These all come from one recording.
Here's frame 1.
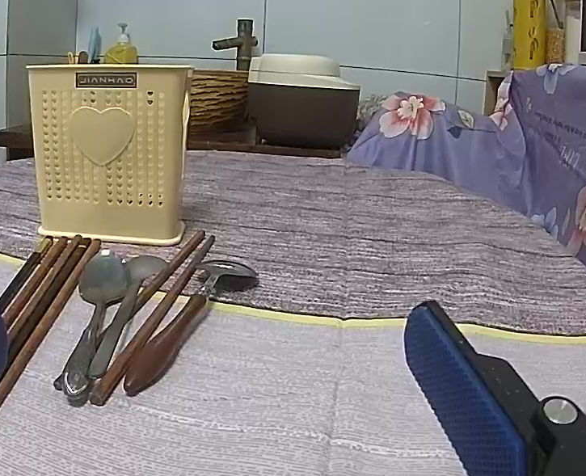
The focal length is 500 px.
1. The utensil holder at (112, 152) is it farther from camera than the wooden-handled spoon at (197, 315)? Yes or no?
Yes
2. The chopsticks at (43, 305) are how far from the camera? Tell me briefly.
29.1 cm or so.
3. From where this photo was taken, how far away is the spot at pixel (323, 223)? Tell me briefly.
51.5 cm, roughly.
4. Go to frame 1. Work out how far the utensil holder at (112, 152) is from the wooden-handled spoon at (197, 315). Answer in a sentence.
That's roughly 16.8 cm.
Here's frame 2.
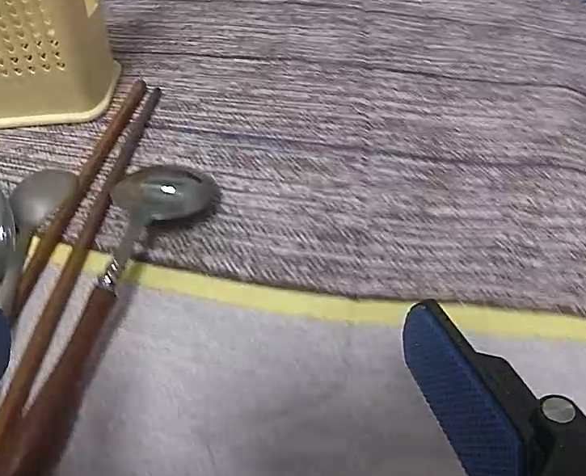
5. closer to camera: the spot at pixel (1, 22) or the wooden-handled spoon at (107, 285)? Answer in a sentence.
The wooden-handled spoon at (107, 285) is the nearer one.
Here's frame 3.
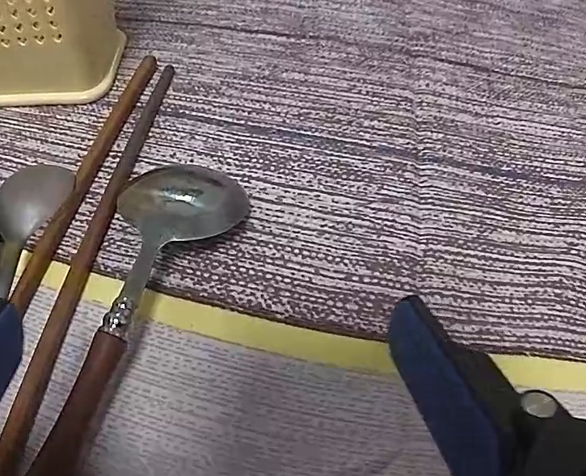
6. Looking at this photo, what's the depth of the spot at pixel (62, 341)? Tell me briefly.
Roughly 14.9 cm.
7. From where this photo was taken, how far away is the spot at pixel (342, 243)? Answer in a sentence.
I'd say 18.0 cm.
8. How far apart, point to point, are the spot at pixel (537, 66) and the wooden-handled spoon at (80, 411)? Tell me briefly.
Straight line: 27.8 cm.
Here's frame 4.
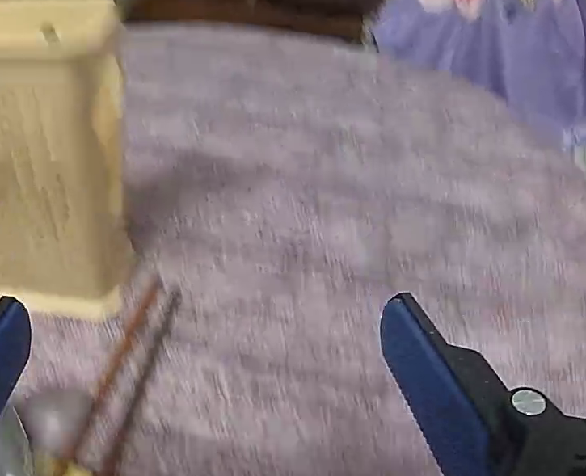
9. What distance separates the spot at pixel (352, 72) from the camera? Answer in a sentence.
The spot at pixel (352, 72) sits about 52.6 cm away.
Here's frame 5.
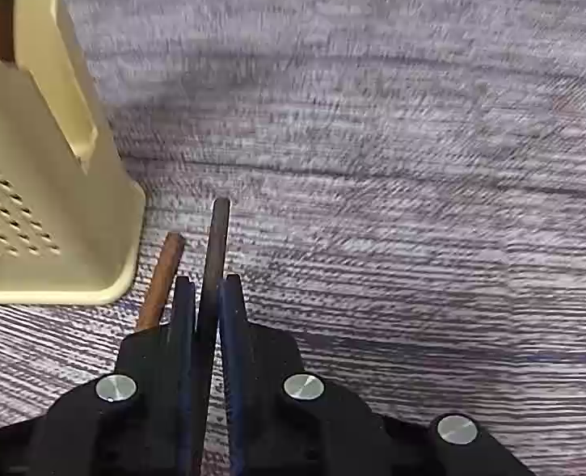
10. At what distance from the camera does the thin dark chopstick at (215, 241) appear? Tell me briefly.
13.8 cm from the camera.
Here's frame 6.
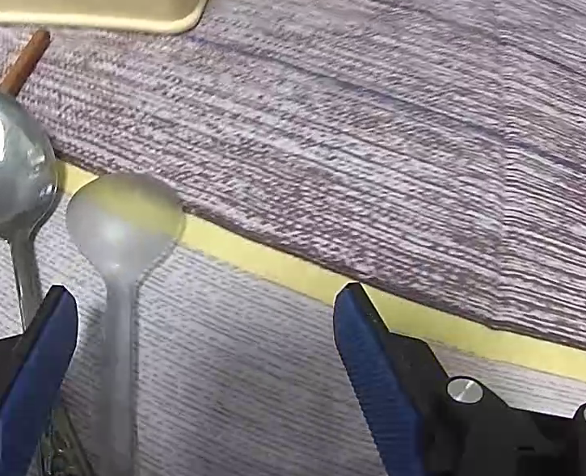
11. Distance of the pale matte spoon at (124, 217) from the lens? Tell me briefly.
About 15.1 cm from the camera.
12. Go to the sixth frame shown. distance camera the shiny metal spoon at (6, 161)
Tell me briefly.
Maybe 13.7 cm.
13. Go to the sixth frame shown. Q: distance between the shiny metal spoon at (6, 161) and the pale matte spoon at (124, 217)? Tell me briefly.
Around 4.3 cm, point to point.
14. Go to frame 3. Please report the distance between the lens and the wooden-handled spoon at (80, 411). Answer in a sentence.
It's roughly 13.0 cm from the lens.
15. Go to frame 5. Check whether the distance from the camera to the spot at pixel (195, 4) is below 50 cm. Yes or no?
Yes
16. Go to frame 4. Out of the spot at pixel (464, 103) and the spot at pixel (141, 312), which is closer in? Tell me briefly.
Looks like the spot at pixel (141, 312).
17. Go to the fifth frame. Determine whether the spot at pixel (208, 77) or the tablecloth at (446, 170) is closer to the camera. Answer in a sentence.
That would be the tablecloth at (446, 170).
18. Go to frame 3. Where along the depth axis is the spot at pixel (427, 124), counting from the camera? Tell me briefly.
Approximately 21.8 cm.
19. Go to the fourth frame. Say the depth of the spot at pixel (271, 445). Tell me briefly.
Approximately 21.4 cm.
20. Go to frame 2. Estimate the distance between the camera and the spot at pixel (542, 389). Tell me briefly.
16.1 cm, roughly.
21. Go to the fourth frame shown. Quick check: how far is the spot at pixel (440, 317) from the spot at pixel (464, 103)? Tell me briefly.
About 29.3 cm.
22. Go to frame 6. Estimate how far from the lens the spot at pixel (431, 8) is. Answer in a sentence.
It's roughly 24.2 cm from the lens.
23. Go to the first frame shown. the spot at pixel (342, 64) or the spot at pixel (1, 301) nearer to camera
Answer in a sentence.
Pretty sure it's the spot at pixel (1, 301).
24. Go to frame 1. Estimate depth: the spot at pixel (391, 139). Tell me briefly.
97.4 cm from the camera.
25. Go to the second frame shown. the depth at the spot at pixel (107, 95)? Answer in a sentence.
I'd say 26.6 cm.
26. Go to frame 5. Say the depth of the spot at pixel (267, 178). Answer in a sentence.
Its depth is about 21.7 cm.
